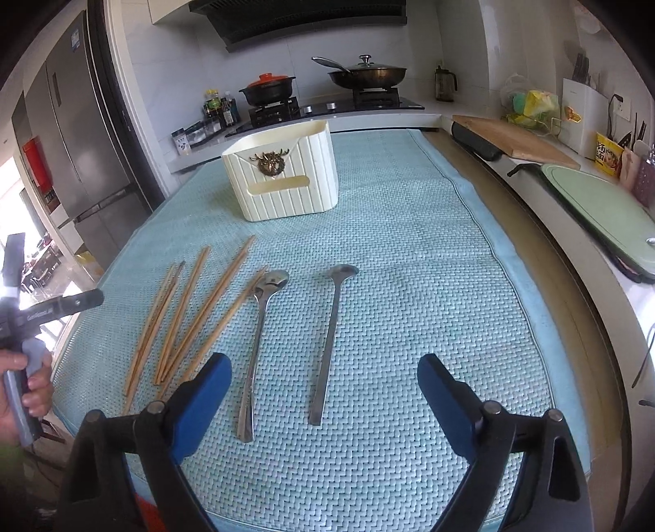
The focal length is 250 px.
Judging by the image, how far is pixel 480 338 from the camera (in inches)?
7.79

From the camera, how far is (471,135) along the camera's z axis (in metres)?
0.43

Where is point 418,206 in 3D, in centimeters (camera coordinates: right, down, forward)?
(14.7, -11.9, 35.9)

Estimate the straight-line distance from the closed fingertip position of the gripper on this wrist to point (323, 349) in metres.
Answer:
0.10

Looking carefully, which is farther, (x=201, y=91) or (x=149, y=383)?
(x=201, y=91)

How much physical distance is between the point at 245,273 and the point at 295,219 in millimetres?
126

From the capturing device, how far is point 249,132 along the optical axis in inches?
30.19

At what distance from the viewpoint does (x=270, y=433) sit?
17.6 centimetres

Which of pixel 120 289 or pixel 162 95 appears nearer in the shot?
pixel 120 289

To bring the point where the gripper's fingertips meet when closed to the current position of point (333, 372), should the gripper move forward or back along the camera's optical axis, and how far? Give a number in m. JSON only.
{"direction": "forward", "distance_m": 0.078}

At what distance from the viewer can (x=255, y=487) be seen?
0.14m

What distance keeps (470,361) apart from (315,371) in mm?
138

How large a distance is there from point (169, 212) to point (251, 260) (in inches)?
15.69

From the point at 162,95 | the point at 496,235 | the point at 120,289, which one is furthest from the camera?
the point at 162,95

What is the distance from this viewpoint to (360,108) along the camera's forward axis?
2.449ft

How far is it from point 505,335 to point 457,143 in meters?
0.61

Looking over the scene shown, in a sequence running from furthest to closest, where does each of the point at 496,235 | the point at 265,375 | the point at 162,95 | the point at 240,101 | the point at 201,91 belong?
the point at 240,101 > the point at 201,91 > the point at 162,95 > the point at 496,235 > the point at 265,375

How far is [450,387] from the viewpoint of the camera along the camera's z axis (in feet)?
0.26

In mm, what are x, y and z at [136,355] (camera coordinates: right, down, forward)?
(-240, 92, 247)

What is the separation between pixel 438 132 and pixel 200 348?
2.775ft

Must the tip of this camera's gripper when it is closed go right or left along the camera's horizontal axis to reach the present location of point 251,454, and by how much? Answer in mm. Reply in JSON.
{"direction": "left", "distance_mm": 60}

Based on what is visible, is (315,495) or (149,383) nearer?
(315,495)

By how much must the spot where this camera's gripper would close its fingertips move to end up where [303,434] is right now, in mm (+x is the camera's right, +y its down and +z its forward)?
(-17, 83, 43)

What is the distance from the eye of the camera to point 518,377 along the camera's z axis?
16.1 centimetres

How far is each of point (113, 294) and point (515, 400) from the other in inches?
24.00

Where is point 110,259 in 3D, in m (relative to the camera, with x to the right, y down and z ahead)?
(-1.379, -0.153, 1.186)

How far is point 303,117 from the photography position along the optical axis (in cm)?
75.8
